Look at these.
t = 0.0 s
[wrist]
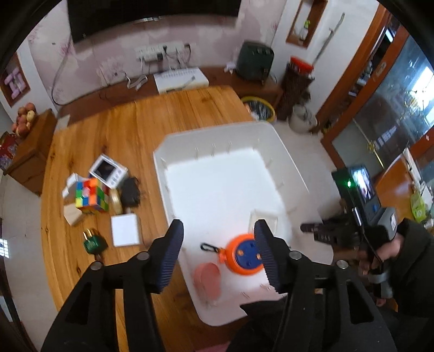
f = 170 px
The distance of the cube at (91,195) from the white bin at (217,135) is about 27.2 centimetres.
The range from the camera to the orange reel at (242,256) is 25.5 centimetres.
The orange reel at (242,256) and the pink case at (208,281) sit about 7.5 centimetres from each other.
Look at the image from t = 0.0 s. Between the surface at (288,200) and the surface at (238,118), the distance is 26.0 centimetres.
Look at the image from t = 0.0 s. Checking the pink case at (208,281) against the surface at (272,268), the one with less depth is the surface at (272,268).
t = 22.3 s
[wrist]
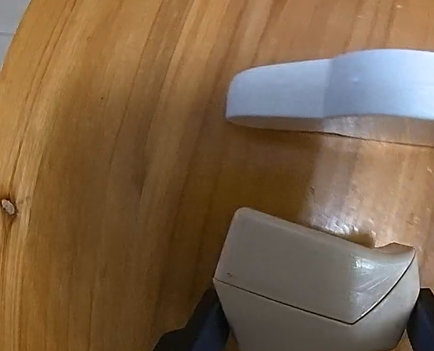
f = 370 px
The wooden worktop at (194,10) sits 14.8 centimetres from the camera.
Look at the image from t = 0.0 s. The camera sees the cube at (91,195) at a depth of 24.2 centimetres.
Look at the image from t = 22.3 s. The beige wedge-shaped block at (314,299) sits 9.6 centimetres from the camera.
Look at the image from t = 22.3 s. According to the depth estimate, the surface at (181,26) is 14.8 centimetres from the camera.
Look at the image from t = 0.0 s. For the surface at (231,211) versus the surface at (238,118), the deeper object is the surface at (238,118).
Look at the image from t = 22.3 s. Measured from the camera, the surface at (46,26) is 15.6 centimetres away.
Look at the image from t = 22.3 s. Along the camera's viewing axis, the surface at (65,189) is 14.8 centimetres out.
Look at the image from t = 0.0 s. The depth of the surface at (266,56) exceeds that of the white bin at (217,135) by 55.1 centimetres.
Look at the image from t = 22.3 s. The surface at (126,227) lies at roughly 14.4 centimetres from the camera.
